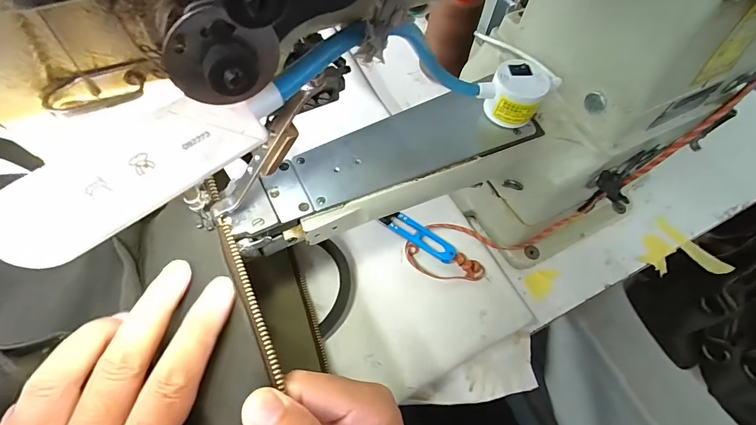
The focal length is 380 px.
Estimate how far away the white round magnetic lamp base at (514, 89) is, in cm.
26.7
